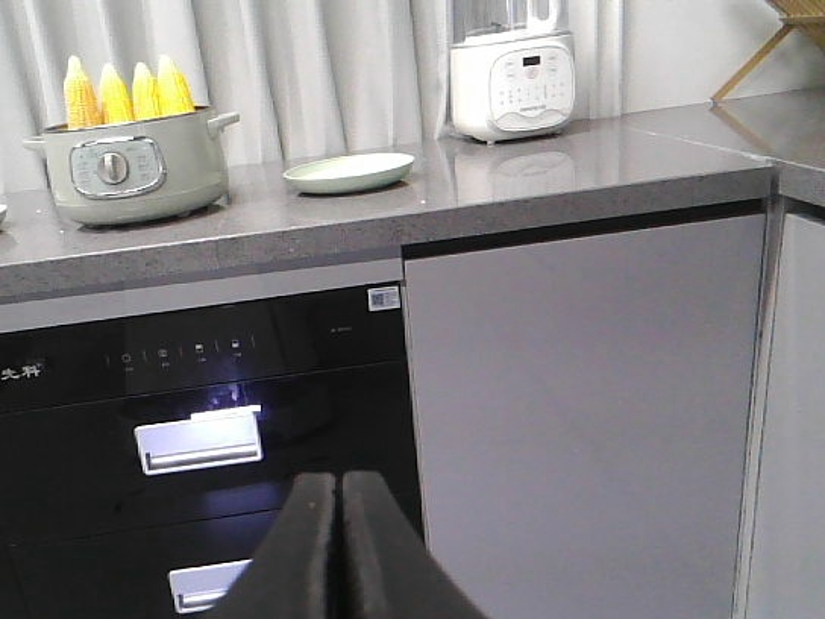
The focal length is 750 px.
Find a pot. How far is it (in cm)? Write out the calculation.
Pixel: (155, 167)
Opposite edges: (50, 179), (223, 158)
Apparent size = √((223 − 50)² + (179 − 158)²) = 174 px
Real size ≈ 23.5 cm
Depth = focal length × real size / apparent size = 750 × 23.5 / 174 = 101.3 cm
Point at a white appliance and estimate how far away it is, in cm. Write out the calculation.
Pixel: (513, 64)
Opposite edges: (451, 71), (574, 71)
Apparent size = 574 − 451 = 123 px
Real size ≈ 21.5 cm
Depth = focal length × real size / apparent size = 750 × 21.5 / 123 = 131.1 cm
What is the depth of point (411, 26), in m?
1.45
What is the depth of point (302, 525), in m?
0.10
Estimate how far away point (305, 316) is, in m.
0.98
